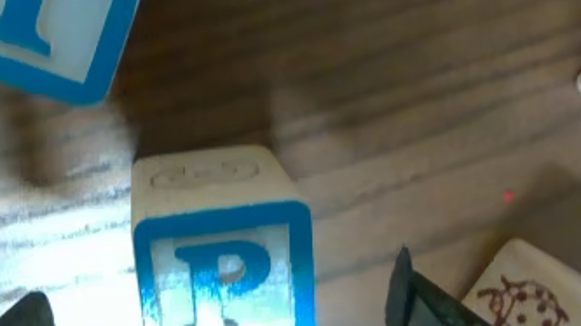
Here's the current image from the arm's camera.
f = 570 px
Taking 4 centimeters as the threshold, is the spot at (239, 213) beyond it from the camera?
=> Yes.
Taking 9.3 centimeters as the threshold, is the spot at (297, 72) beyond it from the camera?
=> Yes.
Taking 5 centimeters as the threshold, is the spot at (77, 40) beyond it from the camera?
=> Yes.
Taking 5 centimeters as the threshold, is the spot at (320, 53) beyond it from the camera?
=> Yes.
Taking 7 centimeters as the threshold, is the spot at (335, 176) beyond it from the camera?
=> Yes.
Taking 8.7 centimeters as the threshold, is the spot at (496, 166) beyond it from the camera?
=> Yes.
